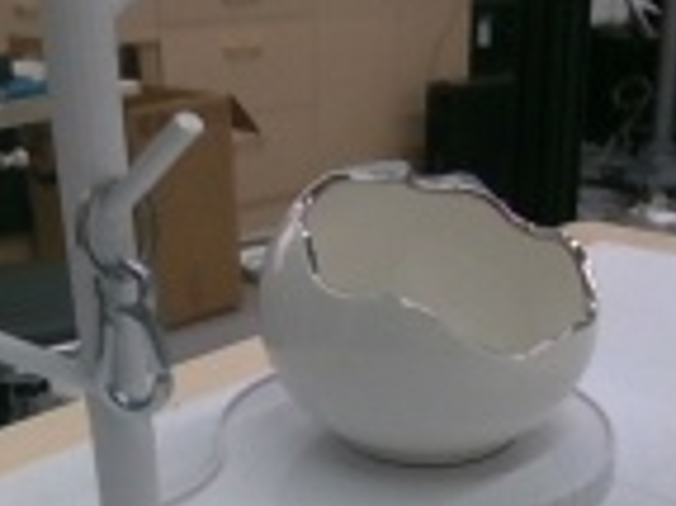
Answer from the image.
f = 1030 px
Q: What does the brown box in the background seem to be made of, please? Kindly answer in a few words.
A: Cardboard
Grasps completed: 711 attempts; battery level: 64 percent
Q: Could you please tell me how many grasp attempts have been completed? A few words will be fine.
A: 711 attempts
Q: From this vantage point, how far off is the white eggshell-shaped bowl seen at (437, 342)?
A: 0.354 metres.
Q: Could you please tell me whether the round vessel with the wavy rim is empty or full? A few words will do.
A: It looks empty
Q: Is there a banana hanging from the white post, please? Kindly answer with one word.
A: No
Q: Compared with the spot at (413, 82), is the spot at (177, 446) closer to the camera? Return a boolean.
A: true
